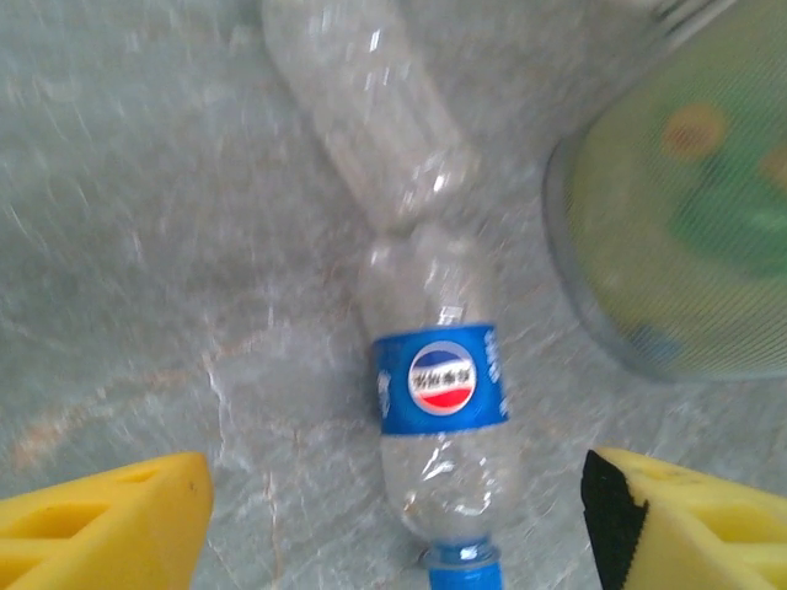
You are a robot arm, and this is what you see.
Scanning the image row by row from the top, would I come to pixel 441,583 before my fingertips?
No.
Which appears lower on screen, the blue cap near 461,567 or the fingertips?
The blue cap near 461,567 is lower in the photo.
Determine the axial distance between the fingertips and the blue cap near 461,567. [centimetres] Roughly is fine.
6 centimetres ahead.
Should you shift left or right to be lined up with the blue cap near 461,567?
Right, as far as I can tell.
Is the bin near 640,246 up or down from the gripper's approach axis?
In gripper coordinates, the vertical direction toward the bin near 640,246 is down.
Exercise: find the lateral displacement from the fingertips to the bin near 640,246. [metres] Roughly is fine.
It's 0.14 metres right.
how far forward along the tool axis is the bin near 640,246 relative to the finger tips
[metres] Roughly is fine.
That'd be 0.19 metres.
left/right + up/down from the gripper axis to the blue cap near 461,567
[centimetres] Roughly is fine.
Move the gripper 3 centimetres right and 11 centimetres down.
